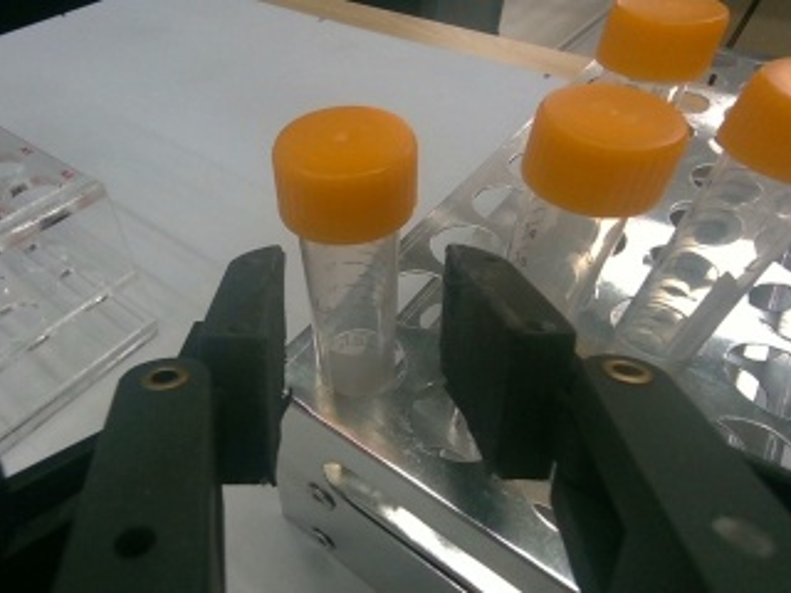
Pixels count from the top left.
How wide does the hand have to open to take the orange screw cap at (609, 139)?
[a] 4.2 cm [b] 2.0 cm
Answer: [b] 2.0 cm
Estimate depth: the orange-capped tube at (347, 147).
[a] 7.4 cm [b] 3.5 cm [c] 2.4 cm [d] 5.1 cm
Answer: [a] 7.4 cm
Depth estimate for the orange screw cap at (609, 139), please.
[a] 5.1 cm [b] 3.7 cm [c] 7.2 cm
Answer: [c] 7.2 cm
